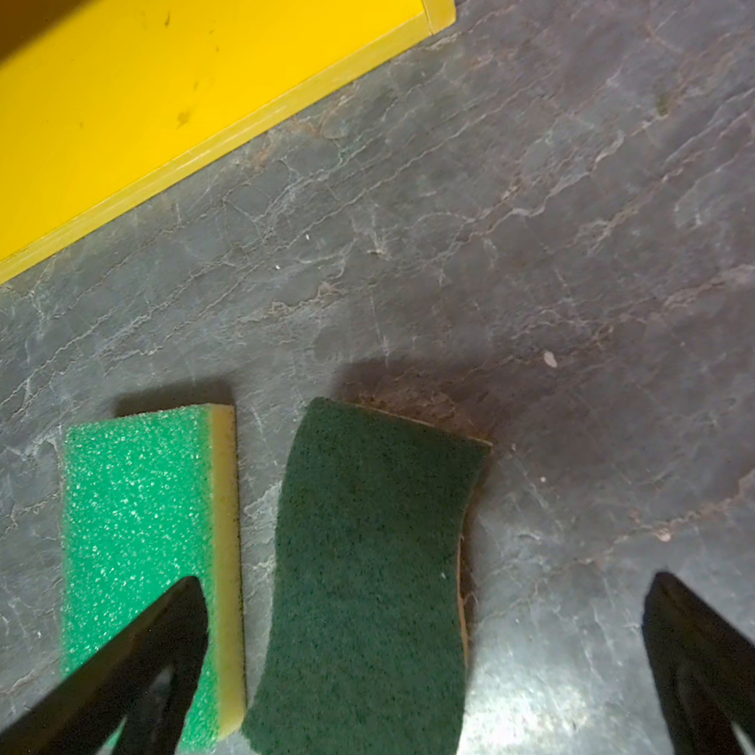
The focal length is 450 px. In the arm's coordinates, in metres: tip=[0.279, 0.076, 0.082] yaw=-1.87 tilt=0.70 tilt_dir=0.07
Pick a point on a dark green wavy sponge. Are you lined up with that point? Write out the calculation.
Dark green wavy sponge: pixel (368, 568)
Going straight down, the gripper lands at: (460, 549)
Offset right in the picture: about -0.029 m
Offset up in the picture: about -0.006 m
Picture right, in the arm's axes = (cos(yaw), sin(yaw)) = (cos(-1.87), sin(-1.87)) = (-0.295, -0.956)
Picture up, in the arm's axes = (-sin(yaw), cos(yaw)) = (0.956, -0.295)
Move = offset right * picture right + offset up * picture up = -0.029 * (-0.295, -0.956) + (-0.006) * (0.956, -0.295) = (0.003, 0.029) m
Target = tip + move = (0.279, 0.076) + (0.003, 0.029) = (0.282, 0.105) m
Distance to move = sqrt(0.003^2 + 0.029^2) = 0.029 m
Lined up (within 0.02 m)? 0.029 >= 0.02, so no
